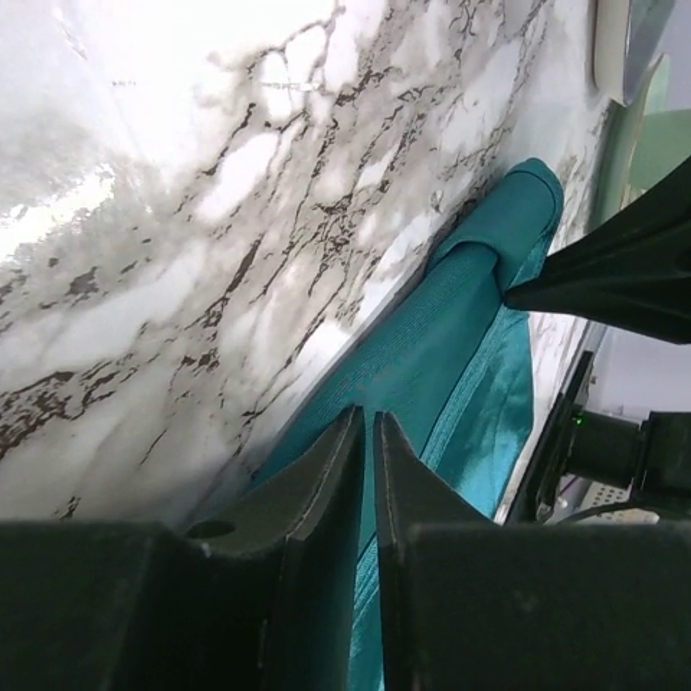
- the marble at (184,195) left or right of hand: Left
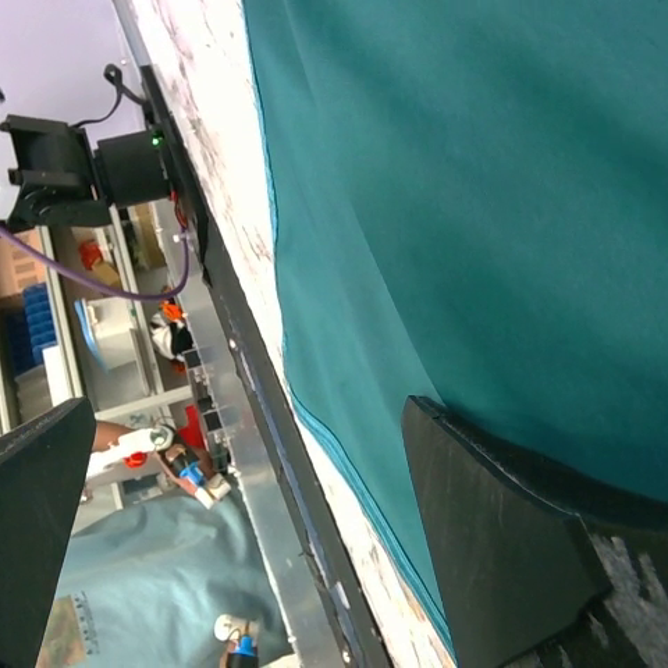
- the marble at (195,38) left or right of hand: Left
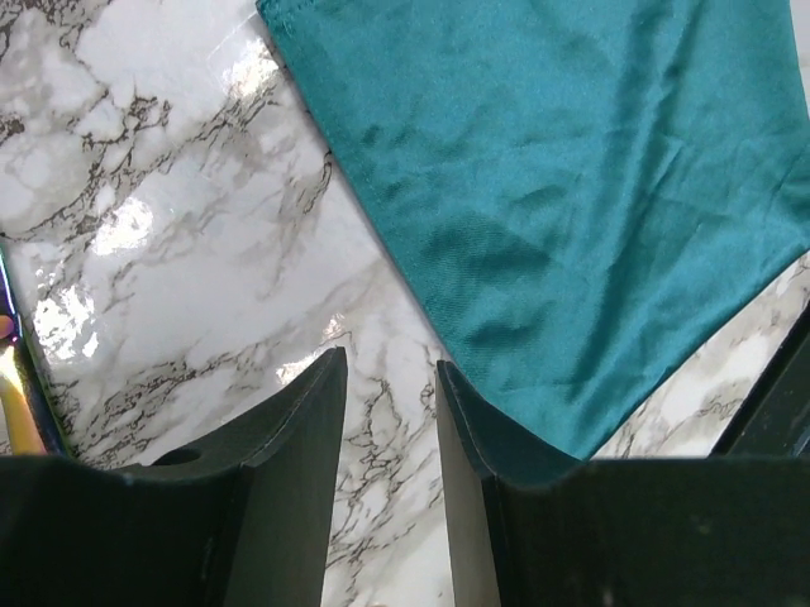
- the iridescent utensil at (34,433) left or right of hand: Left
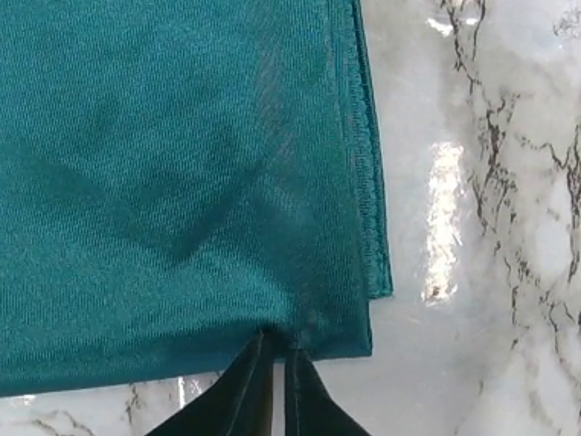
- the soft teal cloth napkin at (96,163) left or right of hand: Left
